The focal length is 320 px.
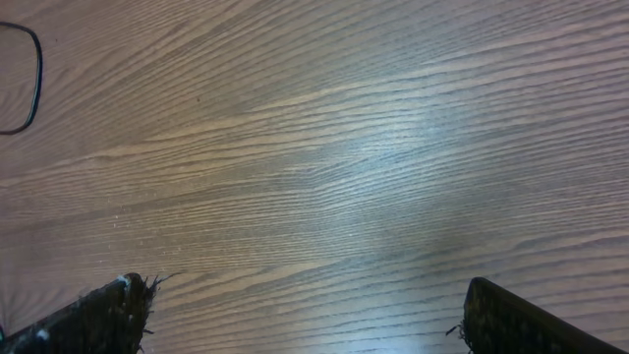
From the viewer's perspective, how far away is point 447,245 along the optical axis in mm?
277

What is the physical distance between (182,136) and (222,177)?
2.76 inches

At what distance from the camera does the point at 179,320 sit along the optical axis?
0.360m

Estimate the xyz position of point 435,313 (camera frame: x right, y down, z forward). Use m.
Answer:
(0.110, 0.122, 0.280)

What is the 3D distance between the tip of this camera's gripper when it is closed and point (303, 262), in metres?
0.228

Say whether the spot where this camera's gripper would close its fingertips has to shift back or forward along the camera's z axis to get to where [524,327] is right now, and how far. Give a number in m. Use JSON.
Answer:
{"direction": "back", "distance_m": 0.026}

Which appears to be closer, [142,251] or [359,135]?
[359,135]

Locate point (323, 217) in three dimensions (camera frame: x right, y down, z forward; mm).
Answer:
(12, 41, 311)

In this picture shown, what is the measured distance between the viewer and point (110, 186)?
39.1 cm

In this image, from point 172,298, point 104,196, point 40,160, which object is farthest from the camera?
point 40,160

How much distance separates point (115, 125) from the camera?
38.9cm

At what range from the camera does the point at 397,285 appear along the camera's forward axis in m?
0.290

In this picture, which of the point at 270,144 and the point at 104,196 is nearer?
the point at 270,144

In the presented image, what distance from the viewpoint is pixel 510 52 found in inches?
10.36

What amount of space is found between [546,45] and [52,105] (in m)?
0.561

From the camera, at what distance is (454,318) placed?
10.84 inches

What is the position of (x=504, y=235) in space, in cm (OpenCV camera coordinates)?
(16.1, 5.0, 26.4)

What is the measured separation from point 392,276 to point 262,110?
8.12 inches

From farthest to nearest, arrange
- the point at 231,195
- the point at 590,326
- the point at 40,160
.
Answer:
the point at 40,160
the point at 231,195
the point at 590,326

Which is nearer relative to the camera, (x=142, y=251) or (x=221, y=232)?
(x=221, y=232)

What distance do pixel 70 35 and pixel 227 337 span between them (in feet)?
1.403

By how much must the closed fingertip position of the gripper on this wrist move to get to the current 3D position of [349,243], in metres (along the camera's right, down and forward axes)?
(0.036, 0.029, 0.208)

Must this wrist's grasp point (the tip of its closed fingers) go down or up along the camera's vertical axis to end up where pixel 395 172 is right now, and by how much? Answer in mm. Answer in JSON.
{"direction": "up", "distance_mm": 38}

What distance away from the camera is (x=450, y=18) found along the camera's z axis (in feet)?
0.909

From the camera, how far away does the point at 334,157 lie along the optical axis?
0.307 meters

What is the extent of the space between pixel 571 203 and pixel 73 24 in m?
0.583

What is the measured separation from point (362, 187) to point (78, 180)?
0.364 metres
